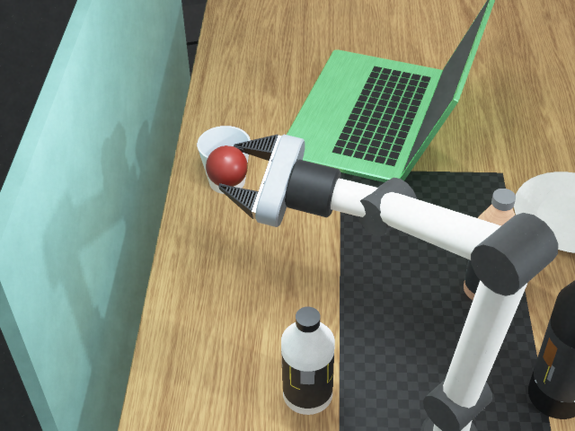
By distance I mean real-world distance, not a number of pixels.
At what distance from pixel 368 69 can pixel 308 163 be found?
0.575 meters

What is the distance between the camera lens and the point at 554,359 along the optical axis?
1067 millimetres

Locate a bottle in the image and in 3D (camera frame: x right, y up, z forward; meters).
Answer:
(307,363), at (0.025, -0.181, 1.065)

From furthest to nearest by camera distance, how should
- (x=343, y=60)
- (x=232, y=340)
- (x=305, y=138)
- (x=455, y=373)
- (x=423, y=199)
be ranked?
(x=343, y=60) > (x=305, y=138) > (x=423, y=199) > (x=232, y=340) > (x=455, y=373)

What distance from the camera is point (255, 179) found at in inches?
57.80

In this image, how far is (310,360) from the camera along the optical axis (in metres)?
1.064

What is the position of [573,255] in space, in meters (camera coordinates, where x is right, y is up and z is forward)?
(0.439, -0.061, 1.336)

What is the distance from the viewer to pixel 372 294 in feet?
4.228

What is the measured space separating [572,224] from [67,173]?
2.563 feet

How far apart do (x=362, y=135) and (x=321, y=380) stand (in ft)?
1.831

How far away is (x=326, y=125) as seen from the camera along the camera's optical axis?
5.070 feet

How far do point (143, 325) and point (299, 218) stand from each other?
12.23 inches

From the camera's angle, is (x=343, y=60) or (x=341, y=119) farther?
(x=343, y=60)

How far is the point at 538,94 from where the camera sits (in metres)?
1.617

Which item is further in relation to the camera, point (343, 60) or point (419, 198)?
point (343, 60)

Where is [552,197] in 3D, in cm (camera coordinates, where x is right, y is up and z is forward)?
(43.2, 2.9, 141.9)

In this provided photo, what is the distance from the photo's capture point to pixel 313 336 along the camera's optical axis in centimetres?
105.8

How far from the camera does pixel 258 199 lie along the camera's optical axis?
1.139 meters
